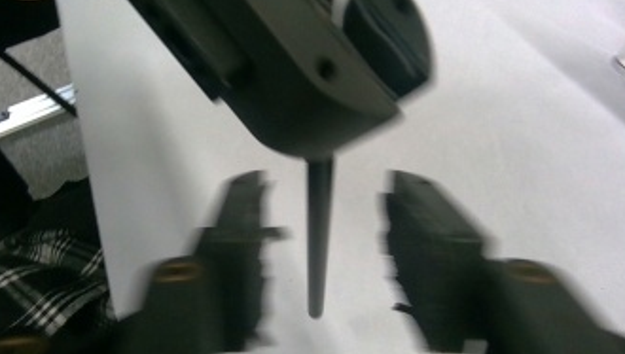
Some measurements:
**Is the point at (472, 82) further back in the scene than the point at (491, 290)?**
Yes.

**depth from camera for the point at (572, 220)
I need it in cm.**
19.3

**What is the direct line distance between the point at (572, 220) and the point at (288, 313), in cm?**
13.6

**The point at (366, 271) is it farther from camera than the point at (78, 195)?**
No.

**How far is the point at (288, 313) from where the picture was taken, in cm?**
17.9

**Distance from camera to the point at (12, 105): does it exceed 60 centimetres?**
Yes.

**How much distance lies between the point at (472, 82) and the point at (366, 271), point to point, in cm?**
12.8

